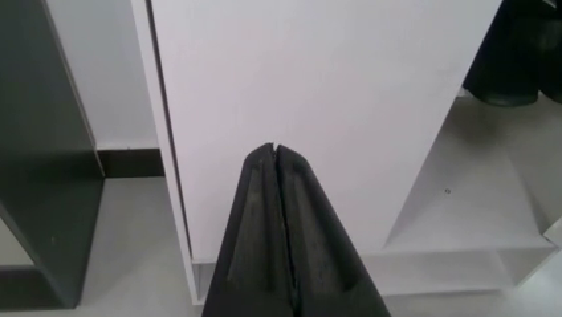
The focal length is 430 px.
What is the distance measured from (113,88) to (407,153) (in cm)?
43.9

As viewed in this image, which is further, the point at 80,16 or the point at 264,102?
the point at 80,16

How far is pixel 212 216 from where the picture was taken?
0.464 m

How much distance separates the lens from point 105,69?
2.007 ft

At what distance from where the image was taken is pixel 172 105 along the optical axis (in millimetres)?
348

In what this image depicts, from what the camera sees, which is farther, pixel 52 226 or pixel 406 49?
pixel 52 226

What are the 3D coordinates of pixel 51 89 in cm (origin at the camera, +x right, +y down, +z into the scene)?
(-30.1, -9.1, 54.4)

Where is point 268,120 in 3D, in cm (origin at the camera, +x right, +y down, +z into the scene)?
(-1.2, -3.3, 37.5)

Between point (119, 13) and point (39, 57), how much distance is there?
118mm

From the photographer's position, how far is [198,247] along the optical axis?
0.505 meters

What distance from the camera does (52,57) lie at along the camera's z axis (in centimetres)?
55.2

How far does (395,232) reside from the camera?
22.72 inches

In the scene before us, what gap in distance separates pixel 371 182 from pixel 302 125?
11.5 cm

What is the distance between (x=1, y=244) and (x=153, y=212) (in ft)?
0.928

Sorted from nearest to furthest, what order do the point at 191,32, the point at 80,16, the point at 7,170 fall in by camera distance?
the point at 191,32 < the point at 7,170 < the point at 80,16

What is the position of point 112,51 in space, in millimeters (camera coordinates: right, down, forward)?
(-237, -150, 593)

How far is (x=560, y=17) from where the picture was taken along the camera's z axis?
1.488ft

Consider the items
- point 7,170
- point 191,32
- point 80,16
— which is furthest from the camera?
point 80,16

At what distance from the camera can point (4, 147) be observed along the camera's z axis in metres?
0.422

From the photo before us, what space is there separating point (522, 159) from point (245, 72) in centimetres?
47.7

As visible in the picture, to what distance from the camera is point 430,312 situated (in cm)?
65.5

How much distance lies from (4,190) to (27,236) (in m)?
0.071

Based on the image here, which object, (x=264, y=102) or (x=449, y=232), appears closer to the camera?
(x=264, y=102)
